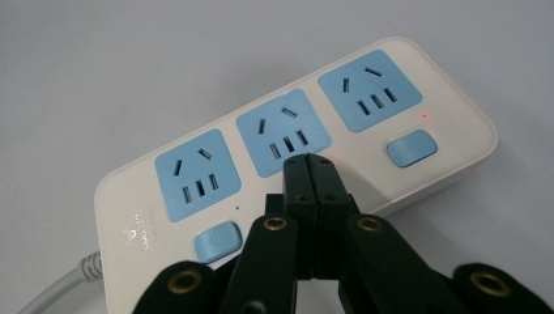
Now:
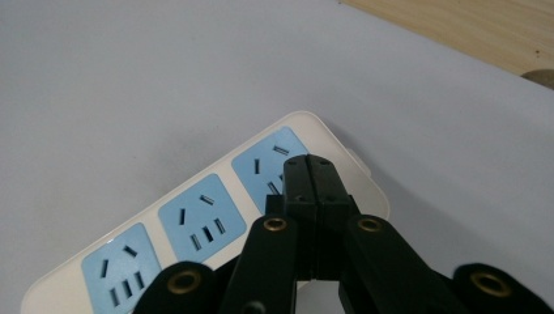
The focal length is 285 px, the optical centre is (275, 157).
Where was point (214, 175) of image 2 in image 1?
[299, 91]
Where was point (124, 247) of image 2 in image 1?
[199, 150]
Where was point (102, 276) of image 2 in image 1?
[175, 174]
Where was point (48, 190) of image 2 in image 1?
[117, 106]
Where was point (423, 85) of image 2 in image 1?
[532, 33]
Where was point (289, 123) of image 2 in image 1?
[384, 47]
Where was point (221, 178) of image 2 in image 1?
[306, 94]
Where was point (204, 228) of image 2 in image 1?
[285, 138]
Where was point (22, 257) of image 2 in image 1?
[89, 163]
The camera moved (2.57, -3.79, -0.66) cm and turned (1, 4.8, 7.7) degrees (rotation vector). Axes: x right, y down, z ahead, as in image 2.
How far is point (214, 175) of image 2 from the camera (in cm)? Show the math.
Match in image 1: (299, 91)
Lens distortion: small
Without the rotation = (299, 91) rotated by (-1, -4.8, -7.7) degrees = (266, 95)
Shift in y = 95 − 175 = -80 px
Pixels from centre = 95 − 157 = -62 px
Depth = (focal length × move down − pixels from centre × move ahead) / shift = (285 × (-3.79) − (-62) × (-0.66)) / (-80) = (-1080.15 − 40.92) / (-80) = -1121.07 / (-80) = 14.0 cm
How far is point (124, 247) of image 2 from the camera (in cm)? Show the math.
Match in image 1: (199, 150)
Lens distortion: small
Without the rotation = (199, 150) rotated by (-1, -4.8, -7.7) degrees = (173, 167)
Shift in y = 167 − 247 = -80 px
Pixels from centre = 167 − 157 = 10 px
Depth = (focal length × move down − pixels from centre × move ahead) / shift = (285 × (-3.79) − 10 × (-0.66)) / (-80) = (-1080.15 − (-6.6)) / (-80) = -1073.55 / (-80) = 13.4 cm
